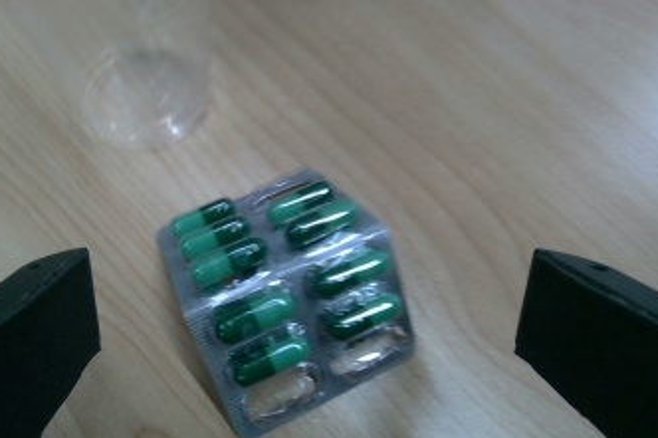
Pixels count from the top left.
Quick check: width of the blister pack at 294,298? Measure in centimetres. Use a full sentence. From the image, the width of the blister pack at 294,298 is estimated at 5.9cm.
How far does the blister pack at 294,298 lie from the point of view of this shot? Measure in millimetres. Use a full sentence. The blister pack at 294,298 sits 114mm from the camera.
